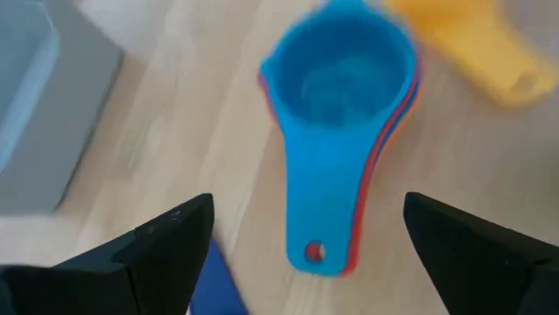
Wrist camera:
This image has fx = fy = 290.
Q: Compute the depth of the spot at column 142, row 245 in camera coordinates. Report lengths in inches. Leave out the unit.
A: 2.6
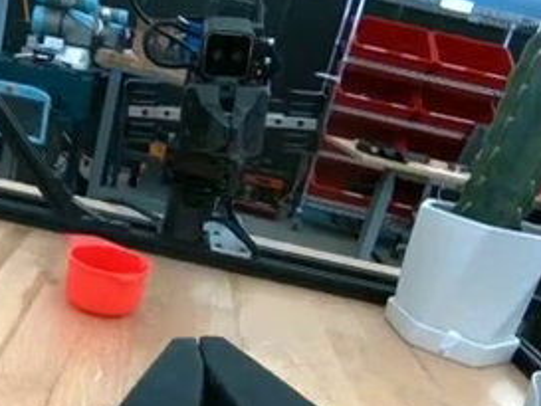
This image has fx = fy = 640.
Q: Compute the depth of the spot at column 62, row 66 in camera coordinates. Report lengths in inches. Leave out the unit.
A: 103.8
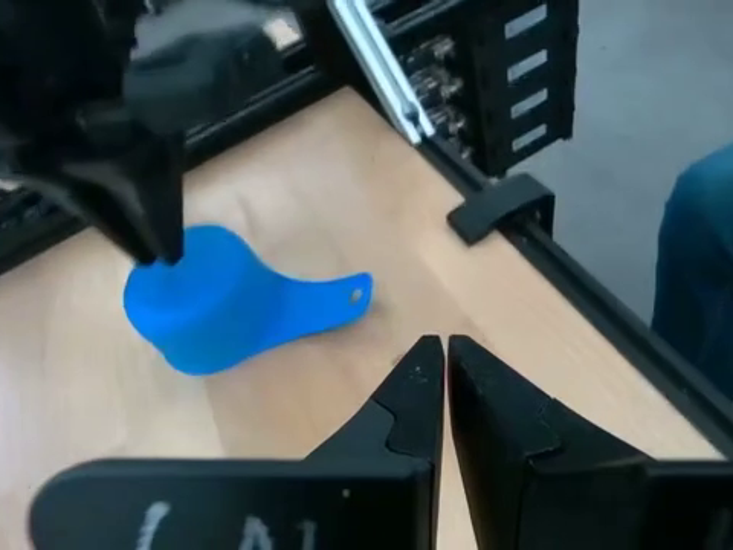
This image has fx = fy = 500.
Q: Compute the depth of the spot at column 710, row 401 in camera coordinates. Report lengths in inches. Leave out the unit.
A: 7.4
